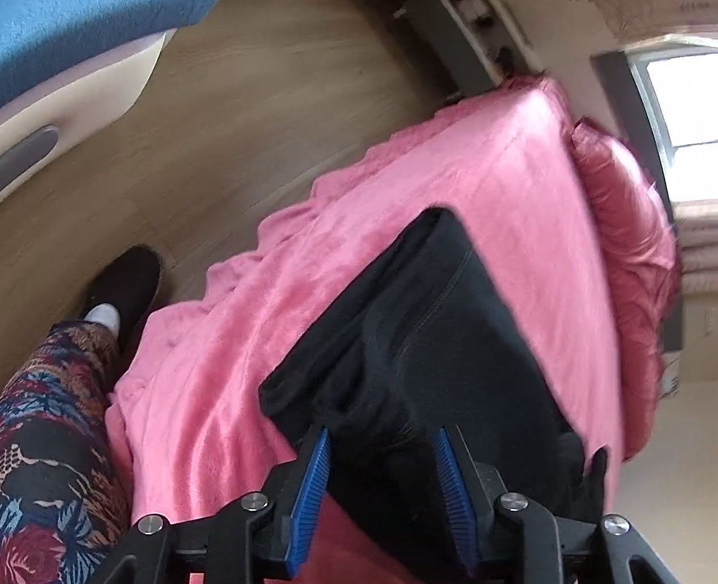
From this vantage point, how far off is pixel x=355, y=557?
=> 0.151 meters
Tell me the distance from the viewpoint to pixel x=428, y=228.
=> 0.240 meters
Is pixel x=442, y=337 less than 0.4 meters from the camera? Reply YES or NO.
=> YES
